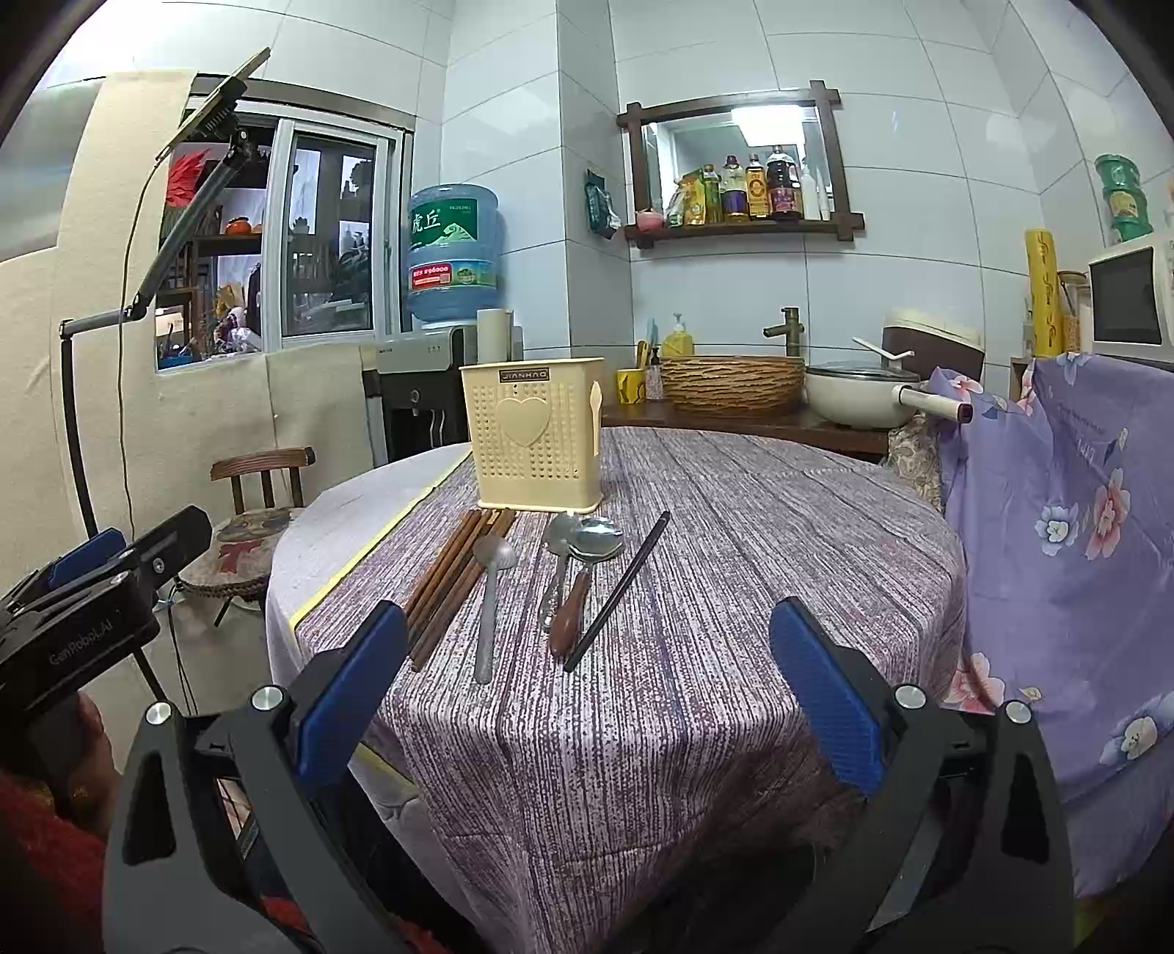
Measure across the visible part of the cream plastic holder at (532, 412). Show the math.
Physical span ≈ 13.5 cm
Edge pixels: (470, 435), (599, 435)
Span in the image = 599 - 470 = 129 px
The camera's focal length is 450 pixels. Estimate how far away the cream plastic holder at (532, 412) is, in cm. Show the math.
Depth = focal length * physical span / span in the image = 450 * 13.5 / 129 = 47.1 cm
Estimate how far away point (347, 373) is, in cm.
109.3
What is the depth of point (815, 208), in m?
1.004
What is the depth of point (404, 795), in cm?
24.6
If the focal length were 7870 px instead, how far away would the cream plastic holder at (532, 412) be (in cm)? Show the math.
Depth = focal length * physical span / span in the image = 7870 * 13.5 / 129 = 823.6 cm
